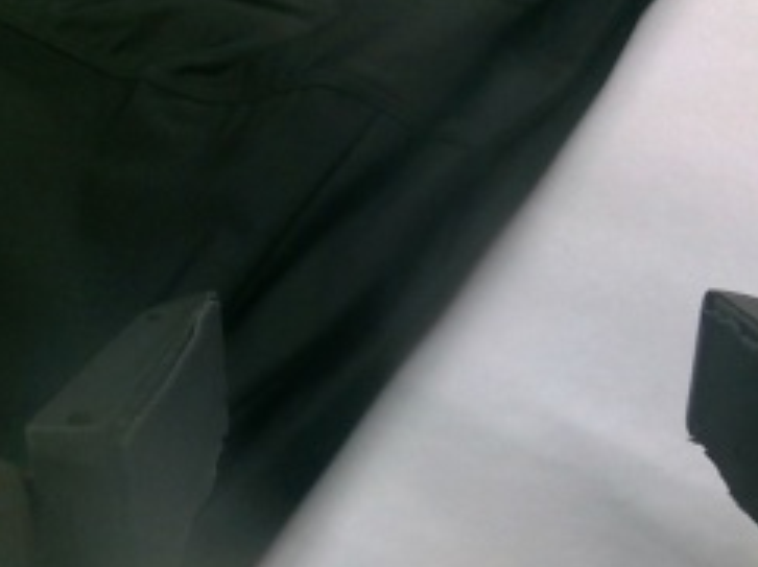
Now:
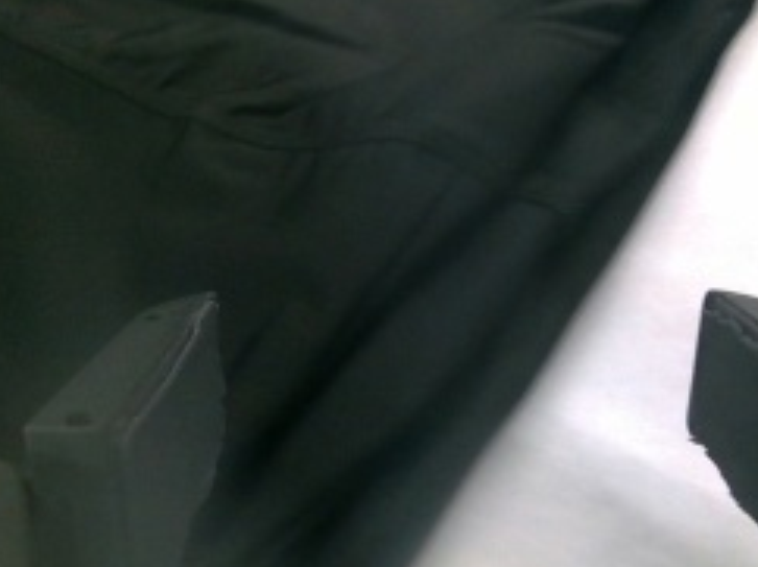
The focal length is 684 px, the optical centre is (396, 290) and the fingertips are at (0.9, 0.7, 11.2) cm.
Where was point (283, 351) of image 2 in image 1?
[214, 279]
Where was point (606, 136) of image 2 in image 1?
[522, 82]
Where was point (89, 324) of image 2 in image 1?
[41, 264]
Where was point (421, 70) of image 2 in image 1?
[353, 31]
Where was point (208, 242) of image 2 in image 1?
[150, 188]
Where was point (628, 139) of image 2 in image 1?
[542, 85]
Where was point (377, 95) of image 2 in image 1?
[307, 51]
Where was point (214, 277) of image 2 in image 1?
[152, 216]
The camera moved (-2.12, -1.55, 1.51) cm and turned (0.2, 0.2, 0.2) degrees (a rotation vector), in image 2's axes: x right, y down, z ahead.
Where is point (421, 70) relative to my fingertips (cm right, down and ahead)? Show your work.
Same point in image 1: (353, 31)
Lens distortion: small
Corrected for the turn = (353, 31) rotated by (-0.2, -0.2, -0.2) degrees = (350, 34)
Disparity in x = 350 - 421 = -71 px
Pixels from centre = 350 - 396 = -46 px
Depth = (focal length * move right - pixels from centre * move ahead) / disparity = (684 * (-2.12) - (-46) * 1.51) / (-71) = (-1450.08 - (-69.46)) / (-71) = -1380.62 / (-71) = 19.4 cm
Right of the camera = (x - centre x) * depth / focal length = (421 - 396) * 19.4 / 684 = 0.7 cm
Down from the camera = (y - centre y) * depth / focal length = (70 - 290) * 19.4 / 684 = -6.2 cm
From the fingertips = (right, down, depth) - fingertips = (0.7, -6.2, 19.4) - (0.9, 0.7, 11.2) = (-0.2, -6.9, 8.2) cm
Between the fingers? no
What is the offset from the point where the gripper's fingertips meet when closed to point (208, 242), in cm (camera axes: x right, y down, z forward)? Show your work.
Same point in image 1: (150, 188)
Lens distortion: small
Corrected for the turn = (150, 188) rotated by (-0.2, -0.2, -0.2) degrees = (147, 191)
Disparity in x = 147 - 208 = -61 px
Pixels from centre = 147 - 396 = -249 px
Depth = (focal length * move right - pixels from centre * move ahead) / disparity = (684 * (-2.12) - (-249) * 1.51) / (-61) = (-1450.08 - (-375.99)) / (-61) = -1074.09 / (-61) = 17.6 cm
Right of the camera = (x - centre x) * depth / focal length = (208 - 396) * 17.6 / 684 = -4.8 cm
Down from the camera = (y - centre y) * depth / focal length = (242 - 290) * 17.6 / 684 = -1.2 cm
From the fingertips = (right, down, depth) - fingertips = (-4.8, -1.2, 17.6) - (0.9, 0.7, 11.2) = (-5.7, -1.9, 6.4) cm
Between the fingers? no
